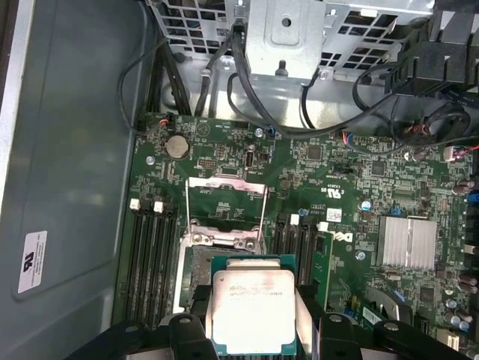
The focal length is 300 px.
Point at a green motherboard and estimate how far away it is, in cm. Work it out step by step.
Pixel: (331, 195)
Edges: (125, 220), (463, 230)
Apparent size = √((463 − 125)² + (230 − 220)²) = 338 px
Actual size ≈ 29.9 cm
Distance from the camera = focal length × actual size / apparent size = 300 × 29.9 / 338 = 26.5 cm
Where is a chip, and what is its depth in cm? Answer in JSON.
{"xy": [378, 169], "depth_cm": 26.4}
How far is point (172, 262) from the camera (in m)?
0.261
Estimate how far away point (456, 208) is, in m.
0.261
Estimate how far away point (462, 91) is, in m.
0.203
